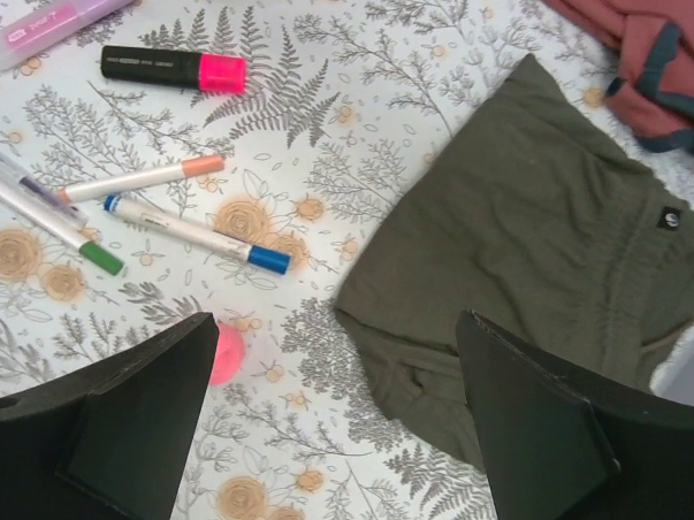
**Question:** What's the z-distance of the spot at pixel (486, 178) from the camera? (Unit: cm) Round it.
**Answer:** 36 cm

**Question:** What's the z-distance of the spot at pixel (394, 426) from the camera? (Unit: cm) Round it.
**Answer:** 37 cm

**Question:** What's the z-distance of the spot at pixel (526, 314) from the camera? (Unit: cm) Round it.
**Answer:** 35 cm

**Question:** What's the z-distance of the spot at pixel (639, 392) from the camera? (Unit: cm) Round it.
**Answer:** 8 cm

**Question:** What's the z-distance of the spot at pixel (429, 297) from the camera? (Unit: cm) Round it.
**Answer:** 36 cm

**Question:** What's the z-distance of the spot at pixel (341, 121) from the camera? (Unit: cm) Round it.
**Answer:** 36 cm

